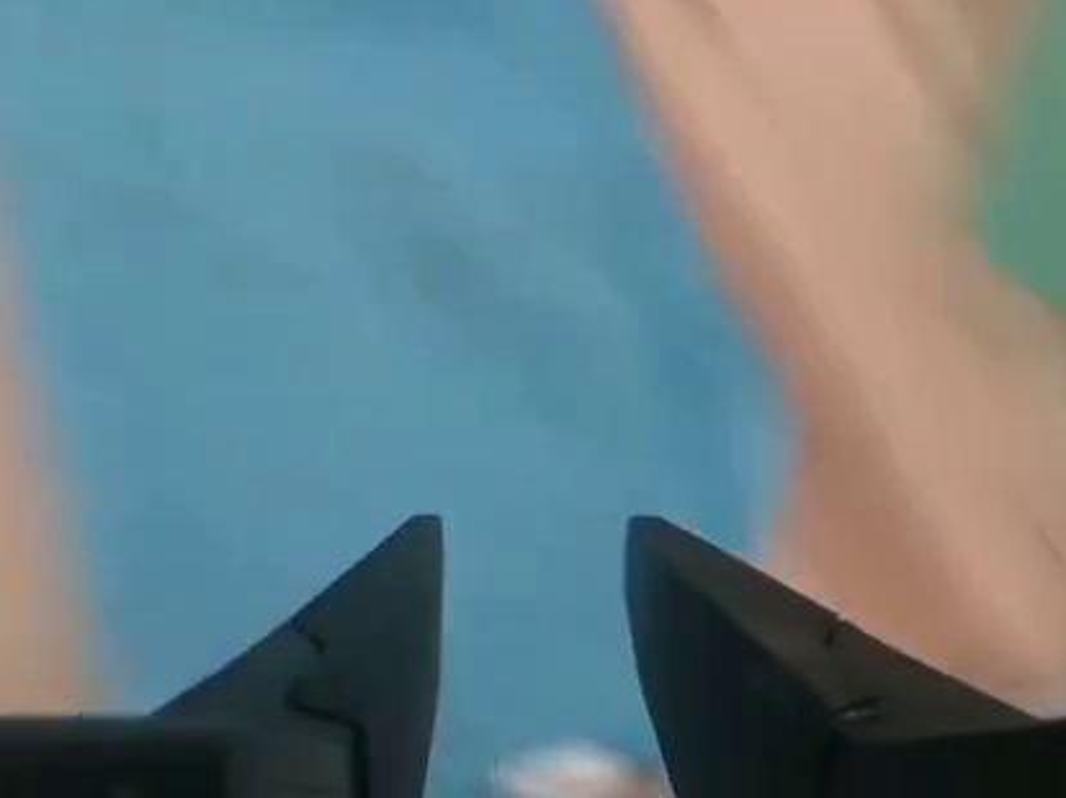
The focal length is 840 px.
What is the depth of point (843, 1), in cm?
22.3
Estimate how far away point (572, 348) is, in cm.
19.2
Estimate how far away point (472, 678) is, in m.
0.175
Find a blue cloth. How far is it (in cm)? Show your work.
Position in the image: (377, 315)
Edges: (50, 411), (702, 249)
Apparent size = √((702 - 50)² + (411 - 249)²) = 672 px
Actual size ≈ 15.0 cm
Depth = focal length · actual size / apparent size = 840 · 15.0 / 672 = 18.8 cm
